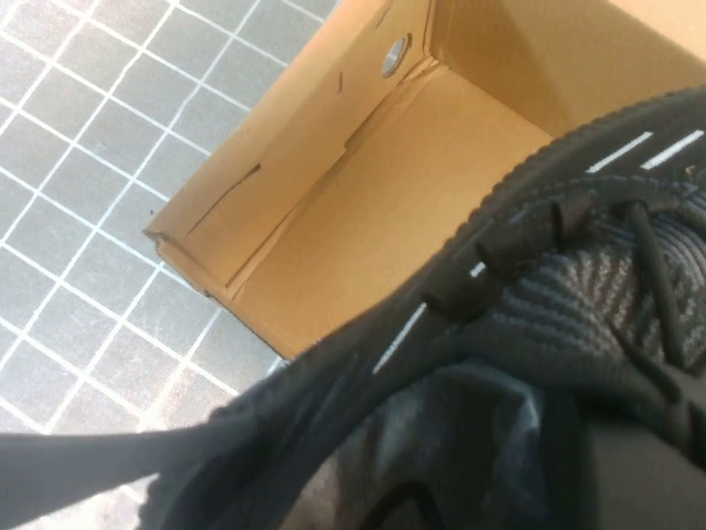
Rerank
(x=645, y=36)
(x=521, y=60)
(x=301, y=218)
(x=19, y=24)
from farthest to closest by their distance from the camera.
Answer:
(x=19, y=24), (x=301, y=218), (x=521, y=60), (x=645, y=36)

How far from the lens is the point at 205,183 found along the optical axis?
0.295 metres

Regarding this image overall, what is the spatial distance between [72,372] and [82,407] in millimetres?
22

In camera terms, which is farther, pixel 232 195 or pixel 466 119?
pixel 466 119

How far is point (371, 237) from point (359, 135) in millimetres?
68

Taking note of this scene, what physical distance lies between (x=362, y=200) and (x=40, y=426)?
0.236 m

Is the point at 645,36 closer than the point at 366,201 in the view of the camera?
Yes

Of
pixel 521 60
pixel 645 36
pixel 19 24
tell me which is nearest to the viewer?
pixel 645 36

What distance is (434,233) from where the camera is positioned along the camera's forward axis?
408 millimetres

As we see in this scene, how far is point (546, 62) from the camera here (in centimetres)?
35.5

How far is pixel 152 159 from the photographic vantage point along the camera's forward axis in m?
0.431

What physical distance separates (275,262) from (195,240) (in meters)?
0.098

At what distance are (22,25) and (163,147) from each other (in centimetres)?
13.9

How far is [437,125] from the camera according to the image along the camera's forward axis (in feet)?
1.386

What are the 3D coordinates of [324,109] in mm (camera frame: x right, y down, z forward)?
(-10, -86, 353)

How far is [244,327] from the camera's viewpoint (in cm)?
40.2

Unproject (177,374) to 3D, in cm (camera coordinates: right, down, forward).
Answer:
(-10.0, 6.1, 39.9)

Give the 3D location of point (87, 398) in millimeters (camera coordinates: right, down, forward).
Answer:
(-153, 75, 400)

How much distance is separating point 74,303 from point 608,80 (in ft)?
1.082

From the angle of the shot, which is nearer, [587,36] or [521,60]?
[587,36]

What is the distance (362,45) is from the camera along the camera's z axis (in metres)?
0.334

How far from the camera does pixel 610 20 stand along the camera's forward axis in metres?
0.300

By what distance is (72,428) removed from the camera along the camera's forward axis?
395 mm
